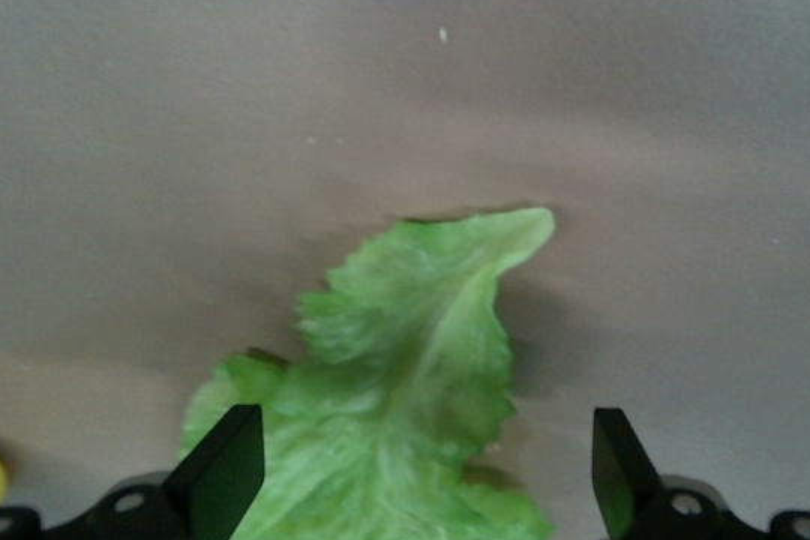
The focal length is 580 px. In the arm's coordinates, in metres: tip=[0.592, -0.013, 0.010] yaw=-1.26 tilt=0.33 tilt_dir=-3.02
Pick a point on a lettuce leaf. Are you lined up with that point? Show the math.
Lettuce leaf: pixel (402, 402)
Spot straight below the gripper: (433, 422)
Gap right in the image ~ -0.008 m
Gap up in the image ~ 0.007 m
Image right, in the arm's axes = (cos(yaw), sin(yaw)) = (cos(-1.26), sin(-1.26)) = (0.306, -0.952)
Image up, in the arm's axes = (-sin(yaw), cos(yaw)) = (0.952, 0.306)
Move = gap right * image right + gap up * image up = -0.008 * (0.306, -0.952) + 0.007 * (0.952, 0.306) = (0.004, 0.010) m
Target = tip + move = (0.592, -0.013) + (0.004, 0.010) = (0.596, -0.003) m
Distance to move = sqrt(0.004**2 + 0.010**2) = 0.011 m
Lined up (within 0.02 m)? 0.011 < 0.02, so yes
